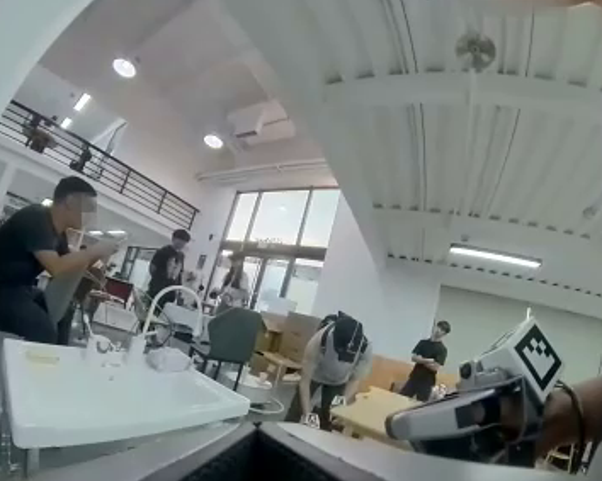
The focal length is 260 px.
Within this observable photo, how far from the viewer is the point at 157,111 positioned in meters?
5.925

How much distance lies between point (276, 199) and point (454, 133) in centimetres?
530.9

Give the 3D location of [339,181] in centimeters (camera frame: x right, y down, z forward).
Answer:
(39.9, -62.3, 275.1)

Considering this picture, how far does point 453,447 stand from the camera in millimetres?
182

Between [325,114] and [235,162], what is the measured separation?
221.27 inches

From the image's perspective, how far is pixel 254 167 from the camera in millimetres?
6640

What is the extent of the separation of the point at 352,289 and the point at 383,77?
12.886ft

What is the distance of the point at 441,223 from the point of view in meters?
3.182

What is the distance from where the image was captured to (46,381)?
1.194ft

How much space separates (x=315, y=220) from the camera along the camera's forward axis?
20.494ft

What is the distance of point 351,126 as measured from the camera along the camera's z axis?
2.278 meters

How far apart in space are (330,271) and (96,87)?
6.832 meters

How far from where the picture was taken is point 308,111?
195.3cm

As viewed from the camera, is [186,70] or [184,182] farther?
[184,182]

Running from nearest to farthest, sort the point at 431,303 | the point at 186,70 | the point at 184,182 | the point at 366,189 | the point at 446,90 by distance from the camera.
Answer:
1. the point at 446,90
2. the point at 366,189
3. the point at 431,303
4. the point at 186,70
5. the point at 184,182

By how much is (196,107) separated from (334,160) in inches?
213.12

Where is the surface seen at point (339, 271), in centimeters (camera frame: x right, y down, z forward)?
(79.0, 61.1, 528.6)

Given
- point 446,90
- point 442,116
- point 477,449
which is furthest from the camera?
point 442,116

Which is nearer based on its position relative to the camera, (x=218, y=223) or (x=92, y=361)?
(x=92, y=361)

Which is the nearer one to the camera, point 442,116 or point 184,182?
point 442,116

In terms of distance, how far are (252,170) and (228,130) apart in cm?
132.6

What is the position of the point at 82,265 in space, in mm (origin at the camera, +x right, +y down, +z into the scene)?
(-1020, 71, 955)

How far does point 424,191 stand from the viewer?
2893mm
